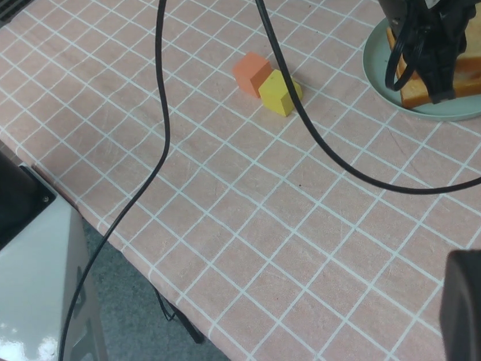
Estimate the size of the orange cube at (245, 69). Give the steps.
True size ≈ 4.1 cm
Edge pixels: (235, 65), (265, 79)
Size in the image = sqrt((265 - 235)^2 + (79 - 65)^2) = 33 px
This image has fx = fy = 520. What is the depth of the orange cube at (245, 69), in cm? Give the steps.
Depth = focal length * true size / size in the image = 520 * 4.1 / 33 = 64.6 cm
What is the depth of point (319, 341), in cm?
47.5
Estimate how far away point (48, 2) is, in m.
0.890
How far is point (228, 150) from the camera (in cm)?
62.3
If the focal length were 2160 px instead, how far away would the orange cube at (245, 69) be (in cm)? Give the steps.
Depth = focal length * true size / size in the image = 2160 * 4.1 / 33 = 268.4 cm
